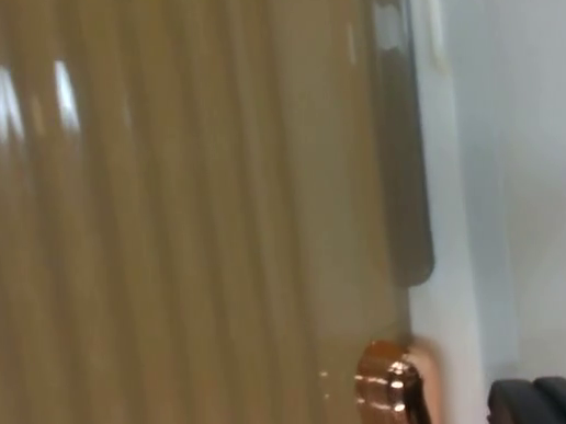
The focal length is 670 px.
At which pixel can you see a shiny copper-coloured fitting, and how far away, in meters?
(395,417), 0.127 meters

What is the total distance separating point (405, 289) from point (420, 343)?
11 millimetres

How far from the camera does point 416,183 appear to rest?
0.137 metres

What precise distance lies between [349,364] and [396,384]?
10 millimetres

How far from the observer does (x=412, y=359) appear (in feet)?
0.417

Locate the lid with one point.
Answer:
(155, 232)

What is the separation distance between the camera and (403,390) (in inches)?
4.94

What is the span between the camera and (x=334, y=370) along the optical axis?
0.427 ft

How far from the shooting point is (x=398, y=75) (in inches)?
5.33

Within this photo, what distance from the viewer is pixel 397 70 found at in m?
0.135

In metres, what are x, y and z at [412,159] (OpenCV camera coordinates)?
(0.026, -0.011, 0.137)

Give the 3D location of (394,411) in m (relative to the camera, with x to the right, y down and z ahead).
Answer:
(0.021, 0.038, 0.127)

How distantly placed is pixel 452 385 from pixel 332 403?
0.024 m

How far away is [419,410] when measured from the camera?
0.417ft

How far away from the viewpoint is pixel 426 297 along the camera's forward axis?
13.6cm
